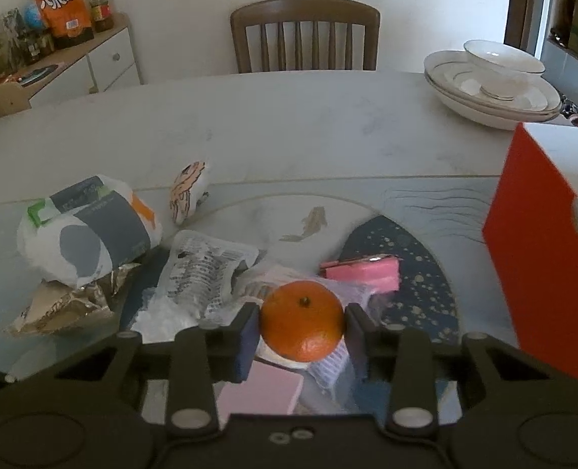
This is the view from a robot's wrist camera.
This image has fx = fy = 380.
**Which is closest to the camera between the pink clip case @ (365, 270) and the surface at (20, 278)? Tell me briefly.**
The pink clip case @ (365, 270), by the look of it.

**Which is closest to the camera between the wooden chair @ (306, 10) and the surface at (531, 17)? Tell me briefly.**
The wooden chair @ (306, 10), by the look of it.

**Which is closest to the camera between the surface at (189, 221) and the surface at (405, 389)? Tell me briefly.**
The surface at (405, 389), by the look of it.

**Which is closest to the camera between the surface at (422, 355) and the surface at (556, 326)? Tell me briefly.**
The surface at (422, 355), by the look of it.

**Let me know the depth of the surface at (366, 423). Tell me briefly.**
Close to 0.058 m.

